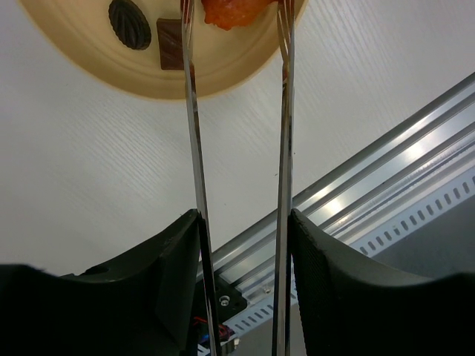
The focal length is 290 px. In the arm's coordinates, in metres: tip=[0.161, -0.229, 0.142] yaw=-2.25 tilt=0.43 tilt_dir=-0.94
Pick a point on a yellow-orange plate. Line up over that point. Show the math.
Yellow-orange plate: pixel (223, 74)
Going straight down, the gripper lands at: (228, 136)
Gap right in the image ≈ -0.003 m
Gap up in the image ≈ 0.056 m
Image right, in the arm's axes = (cos(yaw), sin(yaw)) = (cos(-2.25), sin(-2.25)) = (-0.628, -0.778)
Image up, in the arm's axes = (-sin(yaw), cos(yaw)) = (0.778, -0.628)
Move = gap right × image right + gap up × image up = -0.003 × (-0.628, -0.778) + 0.056 × (0.778, -0.628) = (0.045, -0.033) m
Target = tip + move = (0.161, -0.229) + (0.045, -0.033) = (0.206, -0.262) m
Length of the move = √(0.045² + (-0.033)²) = 0.056 m
Lined up already (within 0.02 m)? 0.056 ≥ 0.02, so no
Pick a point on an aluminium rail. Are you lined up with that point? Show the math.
Aluminium rail: pixel (371, 193)
Going straight down, the gripper lands at: (228, 136)
Gap right in the image ≈ 0.154 m
Gap up in the image ≈ -0.073 m
Image right, in the arm's axes = (cos(yaw), sin(yaw)) = (cos(-2.25), sin(-2.25)) = (-0.628, -0.778)
Image up, in the arm's axes = (-sin(yaw), cos(yaw)) = (0.778, -0.628)
Move = gap right × image right + gap up × image up = 0.154 × (-0.628, -0.778) + (-0.073) × (0.778, -0.628) = (-0.154, -0.074) m
Target = tip + move = (0.161, -0.229) + (-0.154, -0.074) = (0.007, -0.303) m
Length of the move = √((-0.154)² + (-0.074)²) = 0.171 m
Lined up (within 0.02 m)? 0.171 ≥ 0.02, so no
